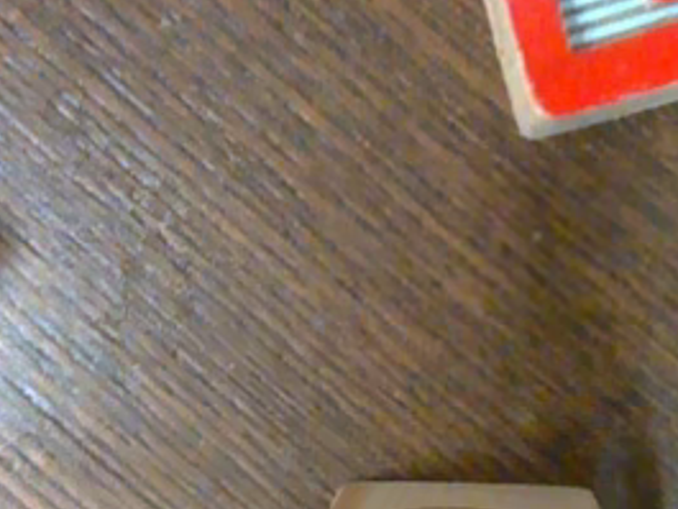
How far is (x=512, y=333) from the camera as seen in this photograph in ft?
0.313

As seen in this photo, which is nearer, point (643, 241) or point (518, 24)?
point (518, 24)

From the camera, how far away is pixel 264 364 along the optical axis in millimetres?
101

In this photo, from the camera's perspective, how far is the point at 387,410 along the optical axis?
9.9 centimetres

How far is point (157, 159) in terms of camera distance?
102 millimetres

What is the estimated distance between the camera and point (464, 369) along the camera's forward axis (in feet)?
0.317

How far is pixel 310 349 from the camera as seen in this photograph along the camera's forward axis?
10.0 cm

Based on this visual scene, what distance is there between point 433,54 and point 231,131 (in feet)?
0.082

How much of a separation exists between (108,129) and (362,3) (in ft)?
0.108

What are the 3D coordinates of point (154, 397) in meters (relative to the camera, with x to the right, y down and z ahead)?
(-0.022, 0.018, 0.104)

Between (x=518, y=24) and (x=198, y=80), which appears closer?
(x=518, y=24)

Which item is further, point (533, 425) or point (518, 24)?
point (533, 425)

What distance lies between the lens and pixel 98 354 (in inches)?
4.12

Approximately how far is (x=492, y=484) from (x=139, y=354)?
0.045 metres

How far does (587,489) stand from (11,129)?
0.264 ft

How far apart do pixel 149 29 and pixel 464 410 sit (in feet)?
0.188

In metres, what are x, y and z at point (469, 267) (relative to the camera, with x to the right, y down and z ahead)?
(0.015, 0.002, 0.096)

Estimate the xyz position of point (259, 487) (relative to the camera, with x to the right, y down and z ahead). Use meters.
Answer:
(-0.009, 0.029, 0.102)

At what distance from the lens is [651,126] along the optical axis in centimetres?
9.1

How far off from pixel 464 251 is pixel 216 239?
2.9 cm

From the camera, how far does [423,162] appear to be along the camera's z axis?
0.315 feet
